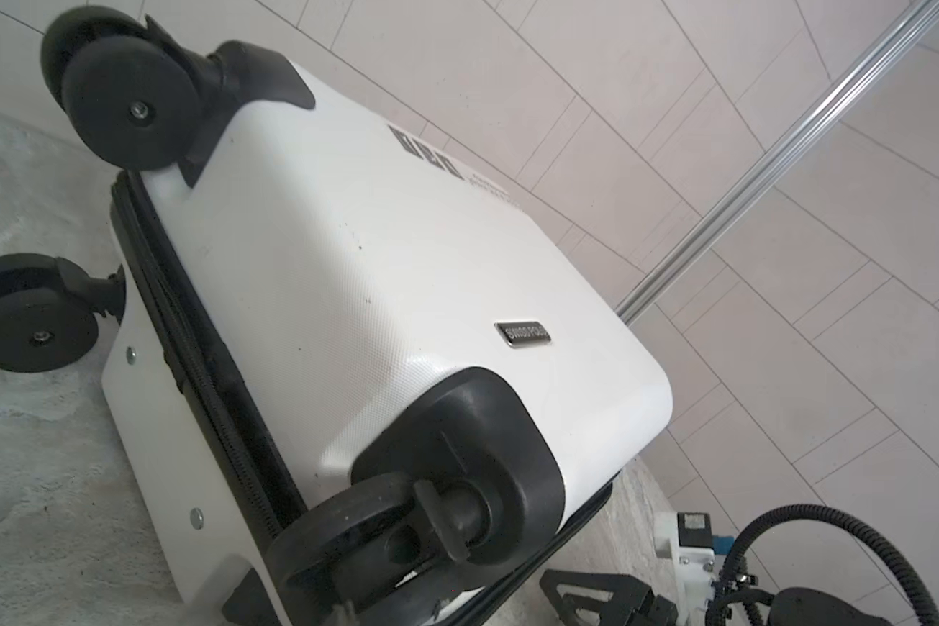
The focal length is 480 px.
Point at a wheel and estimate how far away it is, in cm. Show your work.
Position in the image: (37, 327)
Endpoints: (28, 289), (44, 371)
Size in pixels = √((44 − 28)² + (371 − 289)²) = 84 px
True size ≈ 5.0 cm
Distance from the camera = focal length × true size / size in pixels = 480 × 5.0 / 84 = 28.6 cm
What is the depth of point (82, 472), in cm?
27.7
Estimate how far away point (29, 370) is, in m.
0.292
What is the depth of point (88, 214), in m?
0.406
